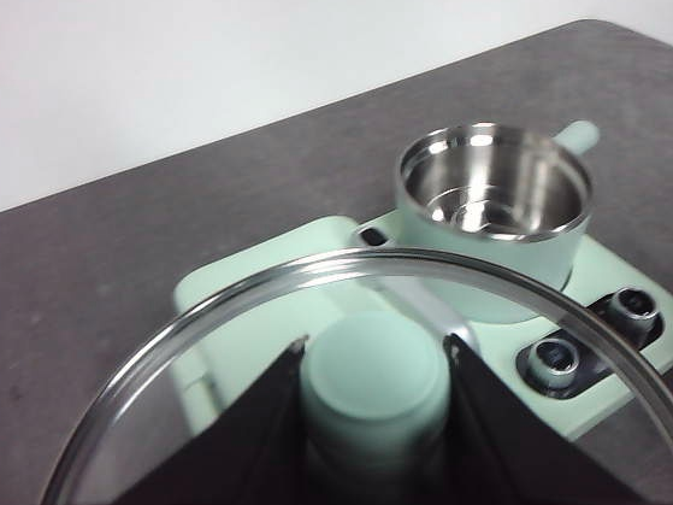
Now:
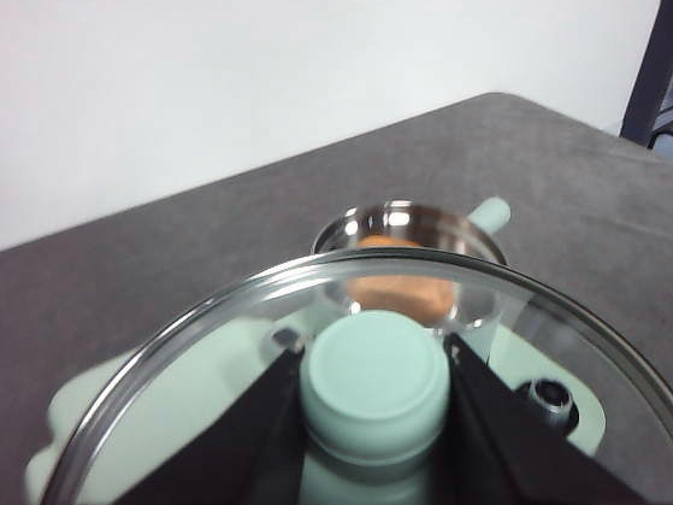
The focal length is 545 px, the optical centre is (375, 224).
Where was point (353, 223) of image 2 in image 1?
[437, 144]
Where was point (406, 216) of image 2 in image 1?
[489, 138]
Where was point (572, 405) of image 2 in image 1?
[656, 314]
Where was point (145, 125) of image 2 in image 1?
[240, 57]
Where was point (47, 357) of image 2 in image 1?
[164, 263]
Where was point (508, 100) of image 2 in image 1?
[601, 28]
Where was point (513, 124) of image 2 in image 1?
[606, 53]
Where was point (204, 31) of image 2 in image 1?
out of view
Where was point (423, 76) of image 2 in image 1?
[510, 3]
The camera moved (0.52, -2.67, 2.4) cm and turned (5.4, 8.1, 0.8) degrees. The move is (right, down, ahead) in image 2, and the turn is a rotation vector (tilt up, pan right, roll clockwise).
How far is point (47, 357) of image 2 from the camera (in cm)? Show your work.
Match in image 1: (164, 263)
Lens distortion: small
Corrected for the turn = (164, 263) rotated by (-5.4, -8.1, -0.8) degrees = (67, 324)
Parallax in y = 324 − 357 = -33 px
Pixels from centre = 324 − 224 = 100 px
Depth = (focal length × move down − pixels from centre × move ahead) / parallax = (545 × (-2.67) − 100 × 2.4) / (-33) = (-1455.15 − 240) / (-33) = -1695.15 / (-33) = 51.4 cm
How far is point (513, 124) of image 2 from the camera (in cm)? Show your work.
Match in image 1: (606, 53)
Lens distortion: small
Corrected for the turn = (606, 53) rotated by (-5.4, -8.1, -0.8) degrees = (514, 112)
Parallax in y = 112 − 124 = -12 px
Pixels from centre = 112 − 224 = -112 px
Depth = (focal length × move down − pixels from centre × move ahead) / parallax = (545 × (-2.67) − (-112) × 2.4) / (-12) = (-1455.15 − (-268.8)) / (-12) = -1186.35 / (-12) = 98.9 cm
